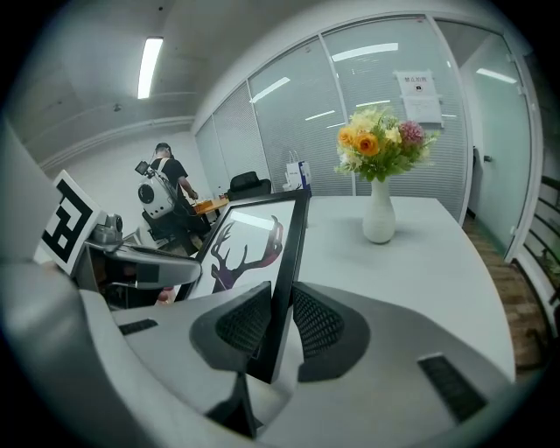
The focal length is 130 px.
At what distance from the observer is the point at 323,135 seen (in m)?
1.13

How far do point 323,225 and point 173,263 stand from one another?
20.29 inches

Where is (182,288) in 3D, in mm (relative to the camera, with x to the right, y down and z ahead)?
(-132, 90, 139)

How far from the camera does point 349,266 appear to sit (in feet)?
1.00

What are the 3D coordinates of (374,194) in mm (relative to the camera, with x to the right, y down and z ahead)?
(251, -71, 316)

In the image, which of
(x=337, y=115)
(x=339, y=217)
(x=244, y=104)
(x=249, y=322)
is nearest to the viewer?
(x=249, y=322)

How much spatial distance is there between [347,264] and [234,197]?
134.4 centimetres

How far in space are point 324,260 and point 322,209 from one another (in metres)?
0.41

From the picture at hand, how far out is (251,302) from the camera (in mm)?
80

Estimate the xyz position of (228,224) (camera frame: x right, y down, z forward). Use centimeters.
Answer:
(-7.6, 0.5, 18.0)

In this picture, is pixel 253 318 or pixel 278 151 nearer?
pixel 253 318

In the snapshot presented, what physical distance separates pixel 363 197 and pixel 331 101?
0.96 meters

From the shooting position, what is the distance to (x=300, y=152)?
4.477 ft

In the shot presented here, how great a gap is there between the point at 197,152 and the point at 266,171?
105.45 inches

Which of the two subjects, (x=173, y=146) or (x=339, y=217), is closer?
(x=339, y=217)

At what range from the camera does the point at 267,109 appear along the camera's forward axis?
1.35 m

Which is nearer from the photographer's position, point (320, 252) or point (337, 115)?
point (320, 252)

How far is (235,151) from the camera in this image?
2.04 m

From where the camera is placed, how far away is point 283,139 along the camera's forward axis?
1.41m

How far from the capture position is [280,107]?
4.077 feet

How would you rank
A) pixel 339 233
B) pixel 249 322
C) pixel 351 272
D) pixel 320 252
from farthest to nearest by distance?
pixel 339 233 > pixel 320 252 > pixel 351 272 > pixel 249 322

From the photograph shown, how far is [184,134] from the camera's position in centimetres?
265.8

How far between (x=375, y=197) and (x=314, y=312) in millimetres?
354
